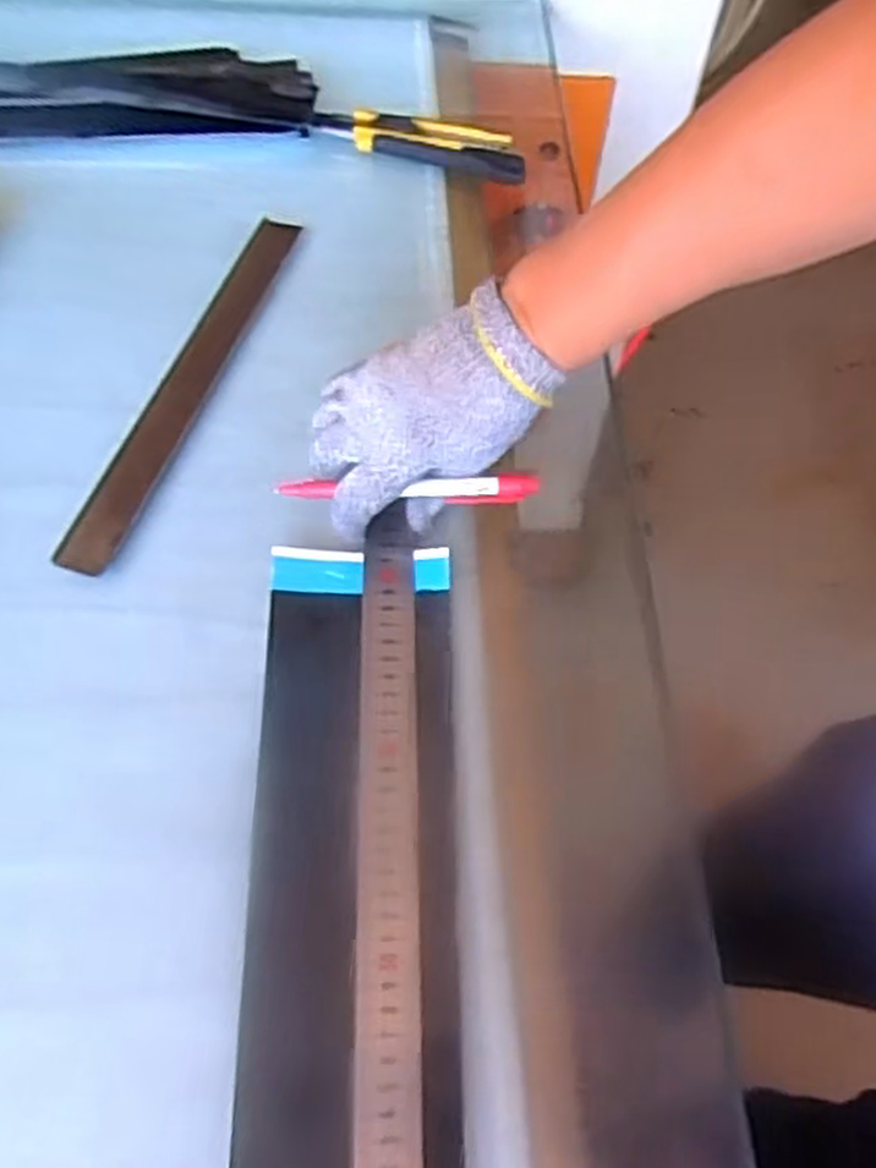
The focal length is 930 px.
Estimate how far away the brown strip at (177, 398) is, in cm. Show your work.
Opposite edges: (291, 224), (75, 573)
Real span across the line of sight ≈ 25.1 cm
Apparent span = √((291 − 75)² + (573 − 224)²) = 410 px
Distance from the camera = focal length × real span / apparent span = 930 × 25.1 / 410 = 56.9 cm
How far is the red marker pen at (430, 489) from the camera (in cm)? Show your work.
Opposite edges: (276, 489), (538, 489)
Real span across the line of sight ≈ 13.8 cm
Apparent span = 538 − 276 = 262 px
Distance from the camera = focal length × real span / apparent span = 930 × 13.8 / 262 = 49.0 cm
